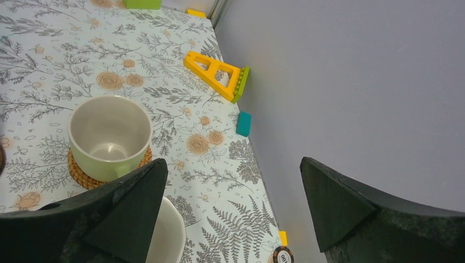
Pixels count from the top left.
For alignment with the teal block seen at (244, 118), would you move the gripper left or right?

Right.

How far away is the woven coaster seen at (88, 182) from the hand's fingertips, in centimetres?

About 25.0 cm.

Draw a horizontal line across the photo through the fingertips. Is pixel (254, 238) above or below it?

Below.

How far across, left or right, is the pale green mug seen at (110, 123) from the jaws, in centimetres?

15.3 cm to the left.

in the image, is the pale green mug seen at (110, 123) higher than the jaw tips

Yes.

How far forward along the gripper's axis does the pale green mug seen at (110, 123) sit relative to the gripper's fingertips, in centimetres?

About 11.6 cm.

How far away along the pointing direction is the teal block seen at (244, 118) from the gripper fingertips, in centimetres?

About 25.5 cm.

